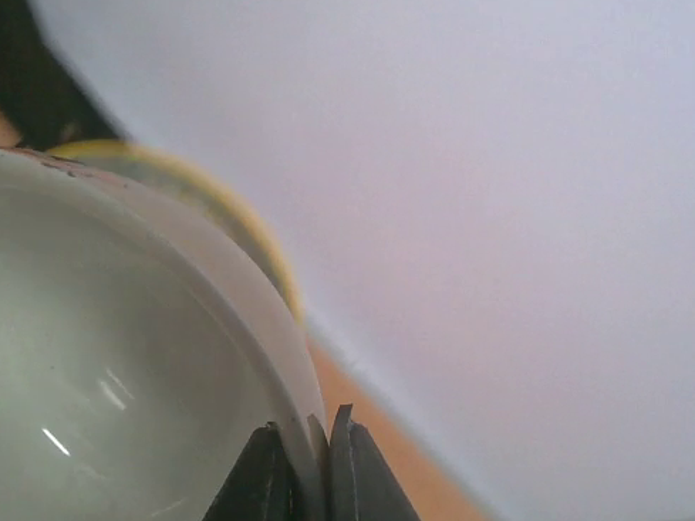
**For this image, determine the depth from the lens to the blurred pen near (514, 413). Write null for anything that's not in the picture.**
null

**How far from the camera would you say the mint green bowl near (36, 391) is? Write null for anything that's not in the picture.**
Approx. 13.0 cm.

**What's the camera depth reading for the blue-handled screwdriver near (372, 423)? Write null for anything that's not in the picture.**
null

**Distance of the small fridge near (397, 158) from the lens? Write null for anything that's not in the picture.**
null

